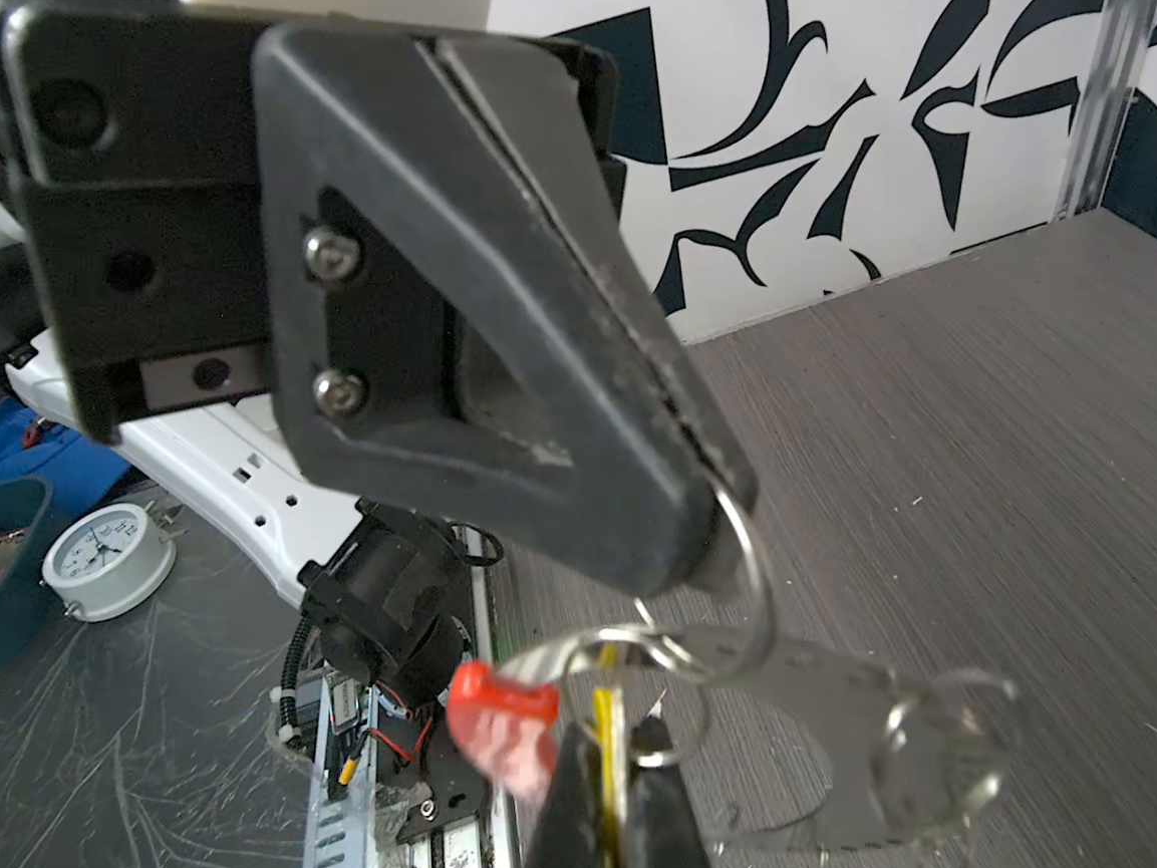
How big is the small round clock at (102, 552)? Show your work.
Actual size ≈ 9.2 cm
Endpoints: (78, 520), (139, 602)
Size in the image = sqrt((139 - 78)^2 + (602 - 520)^2) = 102 px
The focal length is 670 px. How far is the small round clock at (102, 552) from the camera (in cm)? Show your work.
Distance = focal length * actual size / size in the image = 670 * 9.2 / 102 = 60.4 cm
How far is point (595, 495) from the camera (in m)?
0.072
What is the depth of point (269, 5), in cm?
10.6
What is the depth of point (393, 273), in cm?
9.7
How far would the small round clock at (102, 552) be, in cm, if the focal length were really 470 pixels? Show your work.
Distance = focal length * actual size / size in the image = 470 * 9.2 / 102 = 42.4 cm
